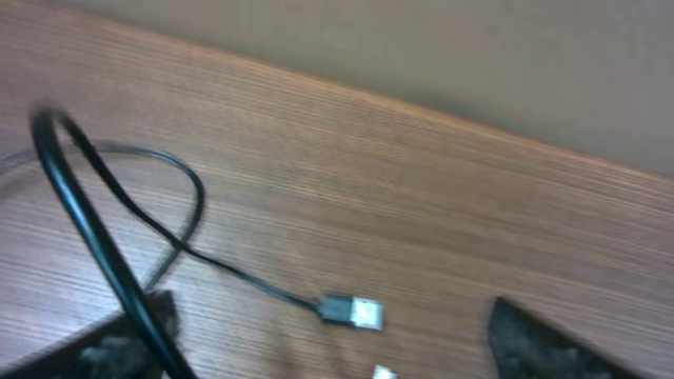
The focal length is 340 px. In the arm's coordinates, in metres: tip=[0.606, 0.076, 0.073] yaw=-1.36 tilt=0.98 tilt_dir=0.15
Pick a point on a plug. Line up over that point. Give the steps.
Plug: pixel (352, 311)
Where the gripper would land: (317, 343)
Error right in the image ≈ 0.017 m
Error up in the image ≈ 0.015 m
Image right, in the arm's axes = (cos(yaw), sin(yaw)) = (cos(-1.36), sin(-1.36)) = (0.209, -0.978)
Image up, in the arm's axes = (-sin(yaw), cos(yaw)) = (0.978, 0.209)
Move = error right · image right + error up · image up = 0.017 · (0.209, -0.978) + 0.015 · (0.978, 0.209) = (0.018, -0.013) m
Target = tip + move = (0.606, 0.076) + (0.018, -0.013) = (0.624, 0.063) m
Length of the move = √(0.018² + (-0.013)²) = 0.022 m
Lined up before the move (within 0.02 m)? 0.022 ≥ 0.02, so no
